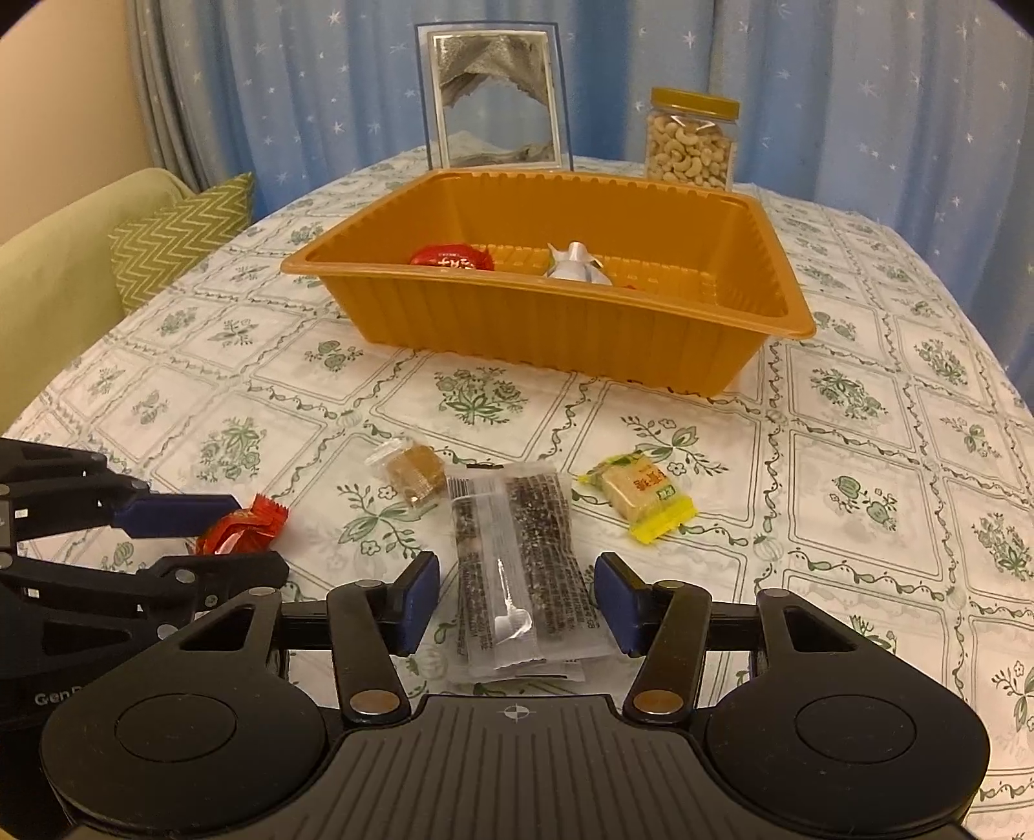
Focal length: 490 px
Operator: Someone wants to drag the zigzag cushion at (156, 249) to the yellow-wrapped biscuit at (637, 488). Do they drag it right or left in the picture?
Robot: Right.
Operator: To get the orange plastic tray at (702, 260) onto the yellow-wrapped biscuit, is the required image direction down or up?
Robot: Down.
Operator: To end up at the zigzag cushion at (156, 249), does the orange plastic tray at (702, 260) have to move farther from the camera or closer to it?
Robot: Farther.
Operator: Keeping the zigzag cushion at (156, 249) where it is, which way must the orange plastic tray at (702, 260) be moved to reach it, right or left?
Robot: Left.
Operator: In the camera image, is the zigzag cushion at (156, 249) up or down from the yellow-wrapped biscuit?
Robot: Up.
